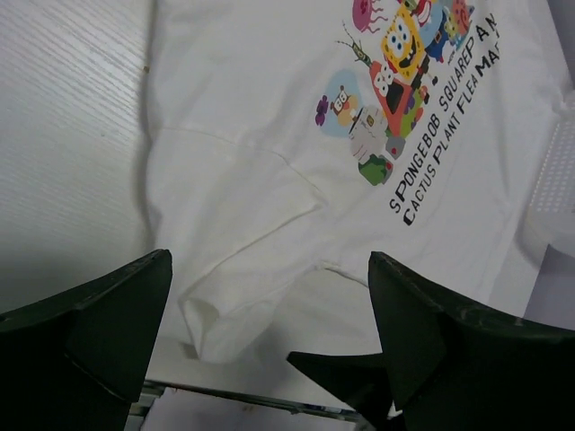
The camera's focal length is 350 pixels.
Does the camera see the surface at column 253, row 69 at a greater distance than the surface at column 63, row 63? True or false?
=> True
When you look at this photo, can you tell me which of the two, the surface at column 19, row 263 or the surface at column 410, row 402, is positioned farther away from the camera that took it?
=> surface at column 19, row 263
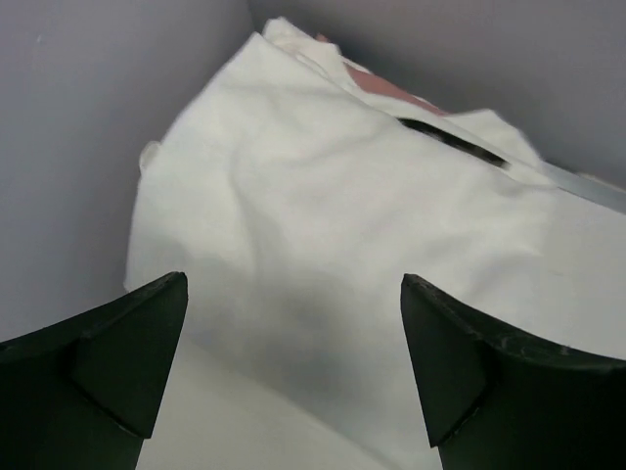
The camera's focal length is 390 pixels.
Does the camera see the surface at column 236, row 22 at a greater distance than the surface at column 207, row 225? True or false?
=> True
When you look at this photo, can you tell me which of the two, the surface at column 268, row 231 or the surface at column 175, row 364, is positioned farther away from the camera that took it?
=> surface at column 175, row 364
